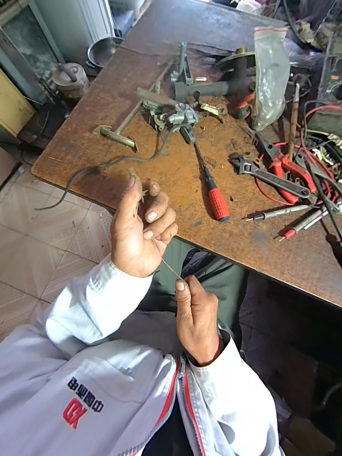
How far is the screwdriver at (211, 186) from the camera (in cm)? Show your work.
Edges: (195, 141), (222, 222)
Physical size across the view ≈ 15.4 cm
Size in the image = √((222 − 195)² + (222 − 141)²) = 85 px
Focal length ≈ 170 px
Depth = focal length × physical size / size in the image = 170 × 15.4 / 85 = 30.8 cm
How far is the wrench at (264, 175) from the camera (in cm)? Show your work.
Edges: (229, 157), (310, 198)
Physical size across the view ≈ 16.6 cm
Size in the image = √((310 − 229)² + (198 − 157)²) = 91 px
Depth = focal length × physical size / size in the image = 170 × 16.6 / 91 = 31.0 cm
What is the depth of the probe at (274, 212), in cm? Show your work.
Edges: (245, 221), (308, 205)
Physical size across the view ≈ 11.3 cm
Size in the image = √((308 − 245)² + (221 − 205)²) = 65 px
Depth = focal length × physical size / size in the image = 170 × 11.3 / 65 = 29.6 cm
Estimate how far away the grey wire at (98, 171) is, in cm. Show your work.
Edges: (34, 209), (165, 145)
Physical size across the view ≈ 27.3 cm
Size in the image = √((165 − 34)² + (209 − 145)²) = 146 px
Depth = focal length × physical size / size in the image = 170 × 27.3 / 146 = 31.8 cm
